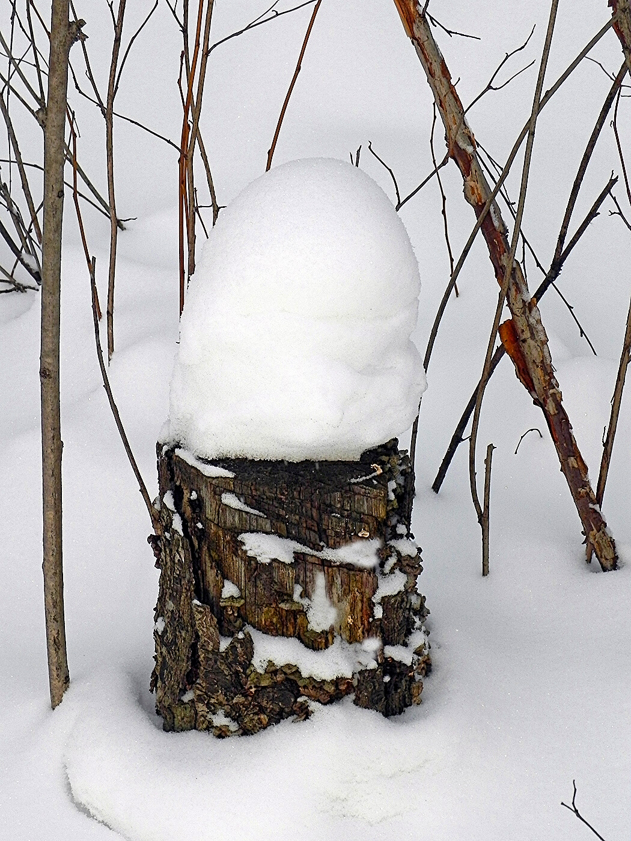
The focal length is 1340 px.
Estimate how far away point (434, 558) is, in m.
1.707
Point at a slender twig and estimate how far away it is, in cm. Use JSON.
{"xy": [101, 355], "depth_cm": 153.7}
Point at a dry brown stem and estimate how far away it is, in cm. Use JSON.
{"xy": [550, 275], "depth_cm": 172.8}
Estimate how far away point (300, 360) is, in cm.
134.2
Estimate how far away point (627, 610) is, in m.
1.553
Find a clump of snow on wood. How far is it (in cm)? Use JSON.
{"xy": [298, 322], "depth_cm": 133.8}
